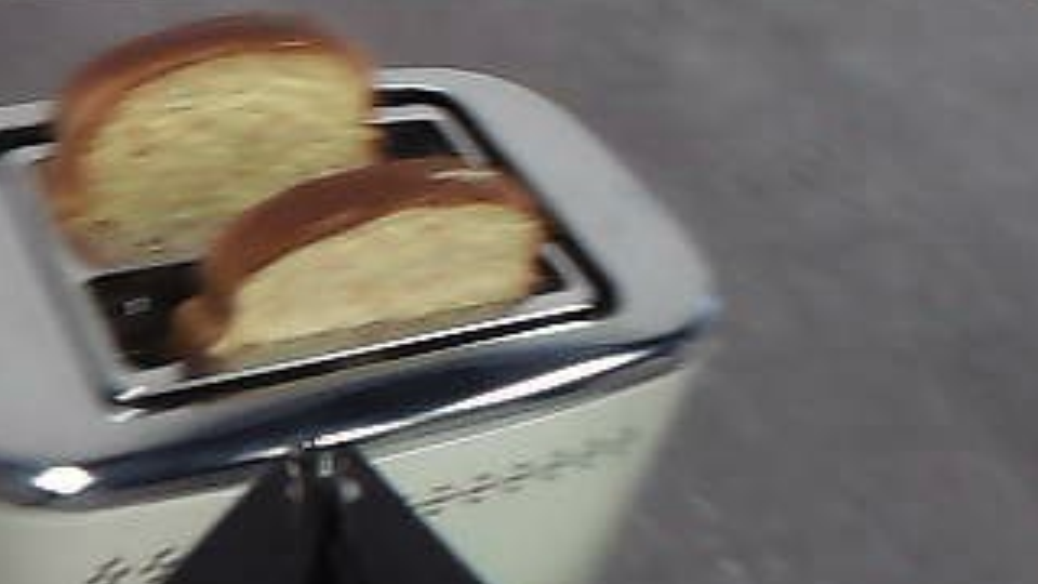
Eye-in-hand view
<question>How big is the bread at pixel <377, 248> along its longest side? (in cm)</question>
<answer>I'd put the bread at pixel <377, 248> at 10 cm.</answer>
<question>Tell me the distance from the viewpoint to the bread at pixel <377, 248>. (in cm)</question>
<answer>I'd estimate 38 cm.</answer>
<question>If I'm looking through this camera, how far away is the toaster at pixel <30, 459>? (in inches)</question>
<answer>The depth is 13 in.</answer>
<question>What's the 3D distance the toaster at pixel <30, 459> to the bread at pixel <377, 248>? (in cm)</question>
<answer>Looks like 10 cm.</answer>
